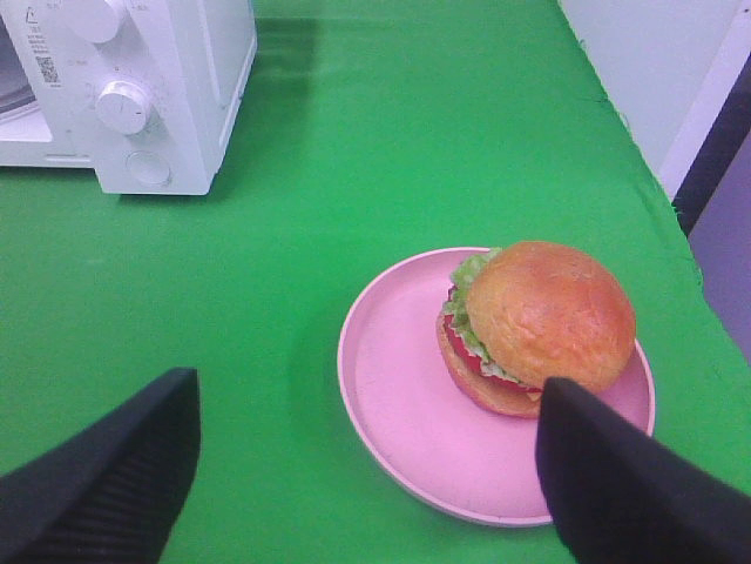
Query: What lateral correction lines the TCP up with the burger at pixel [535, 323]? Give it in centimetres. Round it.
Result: 9 cm right
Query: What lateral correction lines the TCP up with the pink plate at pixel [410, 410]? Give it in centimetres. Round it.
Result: 3 cm right
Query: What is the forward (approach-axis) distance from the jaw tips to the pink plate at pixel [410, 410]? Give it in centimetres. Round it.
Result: Approximately 22 cm
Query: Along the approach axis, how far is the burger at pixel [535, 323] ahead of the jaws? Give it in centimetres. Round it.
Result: Approximately 19 cm
